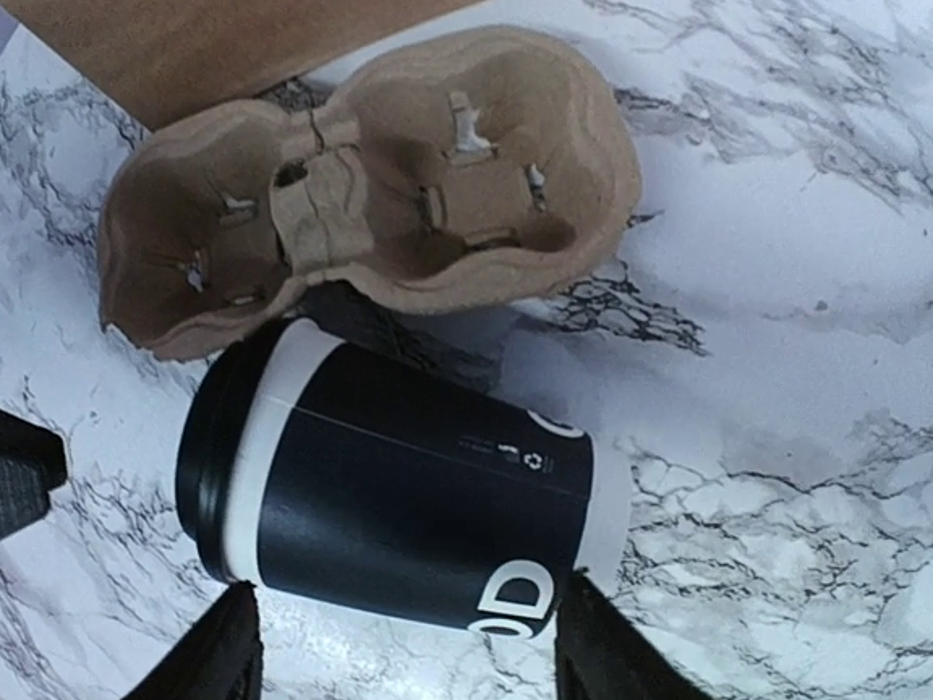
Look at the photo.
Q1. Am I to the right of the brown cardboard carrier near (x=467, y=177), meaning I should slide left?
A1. no

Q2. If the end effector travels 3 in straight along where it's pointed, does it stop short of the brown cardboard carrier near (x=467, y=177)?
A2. yes

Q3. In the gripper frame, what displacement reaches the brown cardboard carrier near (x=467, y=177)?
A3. 1.1 in to the right / 1.8 in up / 6.5 in forward

